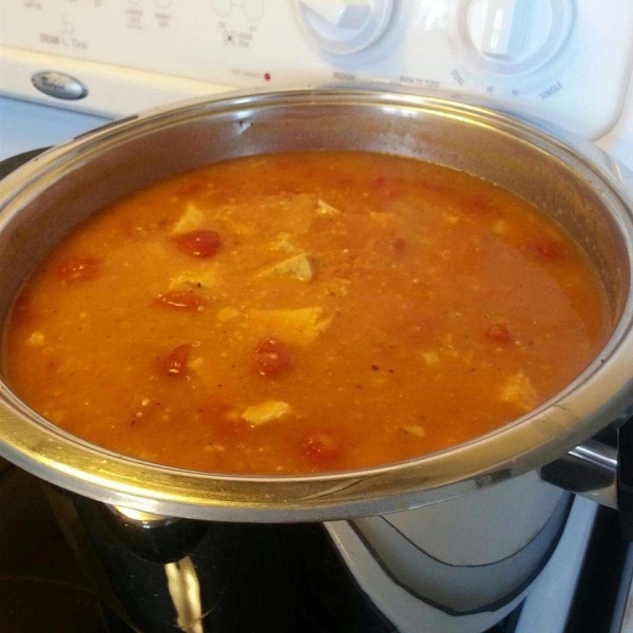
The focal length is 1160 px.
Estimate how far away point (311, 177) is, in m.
0.654
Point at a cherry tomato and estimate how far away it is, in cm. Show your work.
Pixel: (199, 243)
Opposite edges: (173, 240), (221, 245)
Span in pixels = √((221 − 173)² + (245 − 240)²) = 48 px
Actual span ≈ 2.5 cm
Distance = focal length × actual span ÷ span in pixels = 1160 × 2.5 ÷ 48 = 60.4 cm
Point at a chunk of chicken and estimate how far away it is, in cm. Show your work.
Pixel: (292, 323)
Opposite edges: (249, 320), (328, 326)
Span in pixels = √((328 − 249)² + (326 − 320)²) = 79 px
Actual span ≈ 3.7 cm
Distance = focal length × actual span ÷ span in pixels = 1160 × 3.7 ÷ 79 = 54.3 cm
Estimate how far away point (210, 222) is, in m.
0.619
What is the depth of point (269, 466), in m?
0.481
